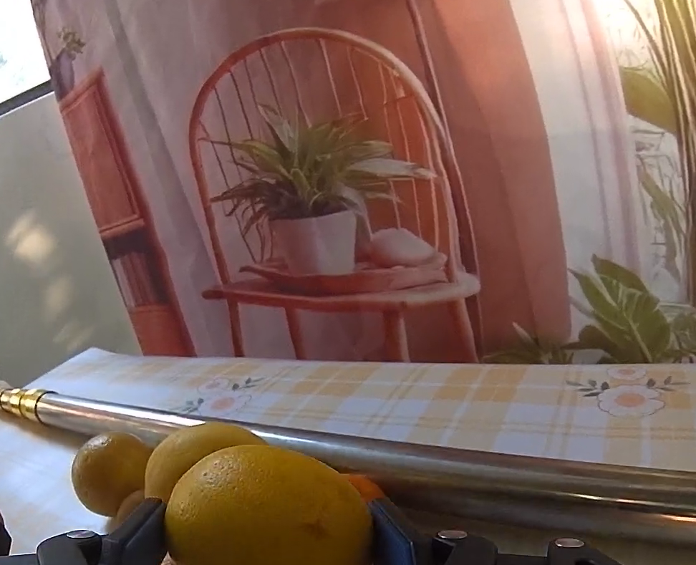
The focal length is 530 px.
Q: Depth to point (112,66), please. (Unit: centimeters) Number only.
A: 80
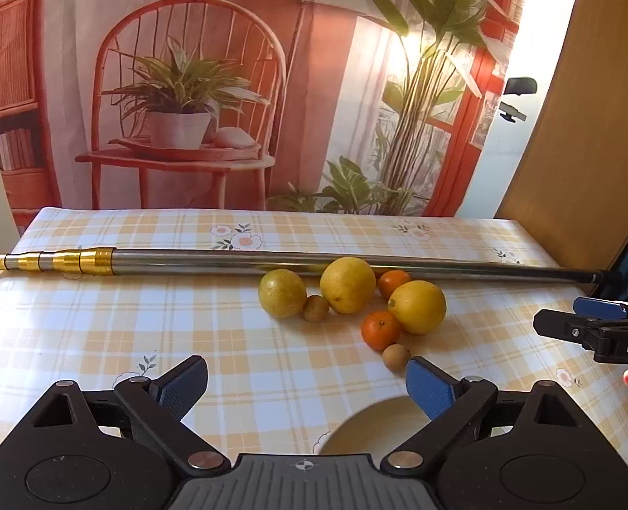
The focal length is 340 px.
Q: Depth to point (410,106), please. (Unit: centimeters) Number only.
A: 68
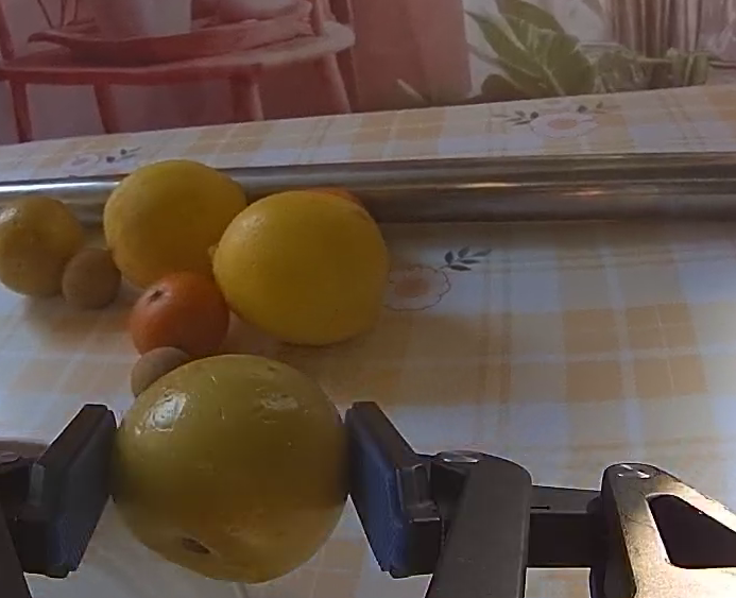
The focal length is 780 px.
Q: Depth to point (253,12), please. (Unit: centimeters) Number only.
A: 74
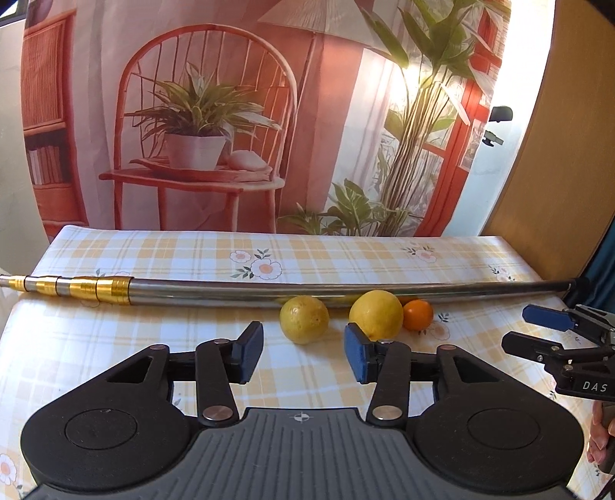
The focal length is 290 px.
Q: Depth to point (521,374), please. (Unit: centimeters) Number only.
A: 27
